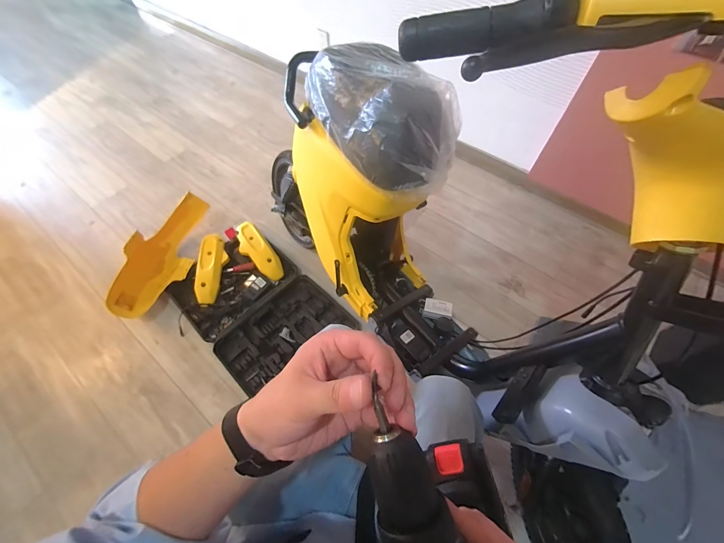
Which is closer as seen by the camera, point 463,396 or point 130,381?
point 463,396

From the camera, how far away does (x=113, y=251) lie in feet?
4.11

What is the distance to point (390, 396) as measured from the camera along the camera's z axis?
0.20m

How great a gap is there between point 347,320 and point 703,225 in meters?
0.90

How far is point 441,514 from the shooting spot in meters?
0.18

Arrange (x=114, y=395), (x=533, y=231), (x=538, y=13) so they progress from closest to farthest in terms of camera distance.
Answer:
(x=538, y=13), (x=114, y=395), (x=533, y=231)

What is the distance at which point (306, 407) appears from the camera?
8.14 inches

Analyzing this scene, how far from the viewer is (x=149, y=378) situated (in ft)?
3.24

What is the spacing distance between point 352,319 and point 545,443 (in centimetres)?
67.5

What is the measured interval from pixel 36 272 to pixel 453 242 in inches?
64.16

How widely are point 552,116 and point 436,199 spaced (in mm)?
521

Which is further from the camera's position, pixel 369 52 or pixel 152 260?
pixel 152 260

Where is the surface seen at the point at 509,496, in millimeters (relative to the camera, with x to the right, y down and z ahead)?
(411, 627, 851)

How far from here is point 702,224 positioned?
13.37 inches

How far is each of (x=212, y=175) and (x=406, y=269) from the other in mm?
1059

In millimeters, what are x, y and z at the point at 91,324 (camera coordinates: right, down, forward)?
(-935, 184, 1058)

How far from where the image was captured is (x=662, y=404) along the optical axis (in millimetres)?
491

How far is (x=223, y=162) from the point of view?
5.089 feet

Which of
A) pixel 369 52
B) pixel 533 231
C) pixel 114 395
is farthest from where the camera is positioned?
pixel 533 231

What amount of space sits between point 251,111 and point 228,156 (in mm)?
474

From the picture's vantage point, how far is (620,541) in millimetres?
527

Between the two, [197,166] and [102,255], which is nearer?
[102,255]

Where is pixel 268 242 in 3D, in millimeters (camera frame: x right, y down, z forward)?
(-367, -112, 1195)
